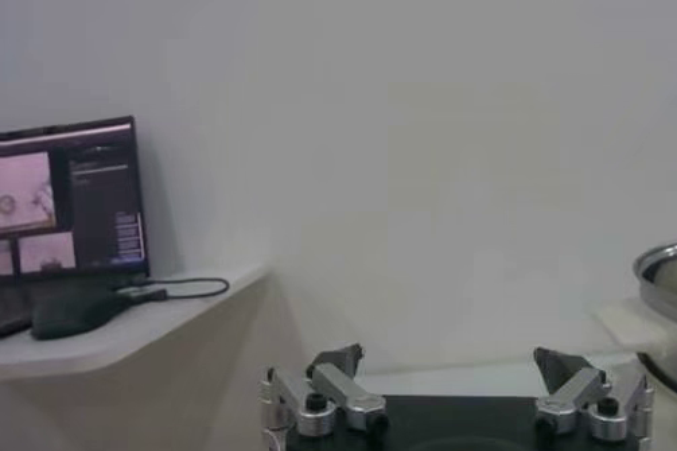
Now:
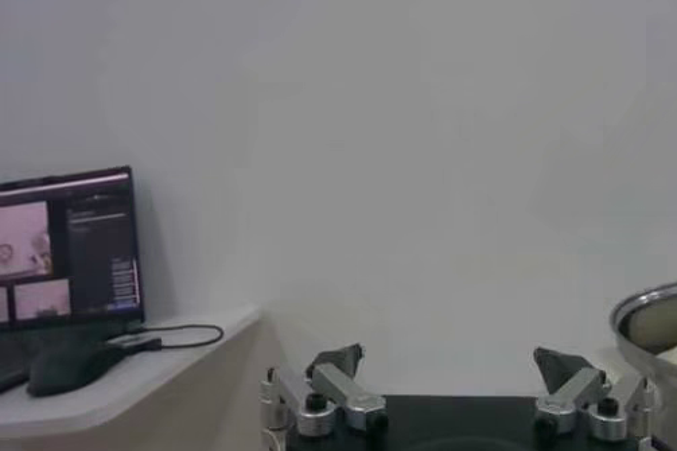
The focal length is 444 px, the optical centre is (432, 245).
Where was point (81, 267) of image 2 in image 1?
[84, 220]
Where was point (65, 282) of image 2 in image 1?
[68, 235]
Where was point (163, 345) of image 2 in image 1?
[168, 295]
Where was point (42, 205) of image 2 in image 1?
[43, 156]
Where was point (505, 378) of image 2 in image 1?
[515, 340]
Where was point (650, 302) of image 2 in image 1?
[676, 254]
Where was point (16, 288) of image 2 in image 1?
[20, 241]
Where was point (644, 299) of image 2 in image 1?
[670, 251]
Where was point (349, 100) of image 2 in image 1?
[359, 48]
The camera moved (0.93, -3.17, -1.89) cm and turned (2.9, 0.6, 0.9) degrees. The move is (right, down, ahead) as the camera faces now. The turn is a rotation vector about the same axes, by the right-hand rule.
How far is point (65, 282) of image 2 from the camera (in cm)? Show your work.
In image 1: (68, 235)
Lens distortion: small
With the camera's turn undone = (68, 235) rotated by (-2.9, -0.6, -0.9) degrees = (60, 263)
Disparity in y = 263 − 282 = -19 px
Pixels from centre = 263 − 245 = 18 px
Depth = (focal length × move down − pixels from centre × move ahead) / disparity = (444 × (-3.17) − 18 × (-1.89)) / (-19) = (-1407.48 − (-34.02)) / (-19) = -1373.46 / (-19) = 72.3 cm
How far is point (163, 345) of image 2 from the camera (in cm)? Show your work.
In image 1: (168, 295)
Lens distortion: small
With the camera's turn undone = (168, 295) rotated by (-2.9, -0.6, -0.9) degrees = (161, 323)
Disparity in y = 323 − 345 = -22 px
Pixels from centre = 323 − 245 = 78 px
Depth = (focal length × move down − pixels from centre × move ahead) / disparity = (444 × (-3.17) − 78 × (-1.89)) / (-22) = (-1407.48 − (-147.42)) / (-22) = -1260.06 / (-22) = 57.3 cm
